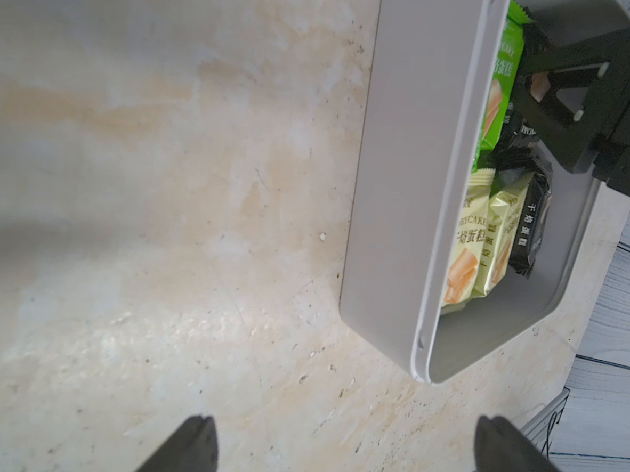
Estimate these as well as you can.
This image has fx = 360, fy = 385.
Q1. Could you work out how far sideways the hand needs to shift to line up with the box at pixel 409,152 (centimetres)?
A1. My estimate is 3.3 cm right.

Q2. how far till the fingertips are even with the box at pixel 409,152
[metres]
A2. Estimated 0.083 m.

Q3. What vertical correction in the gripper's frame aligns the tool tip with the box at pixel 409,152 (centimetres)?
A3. It's 4.3 cm up.

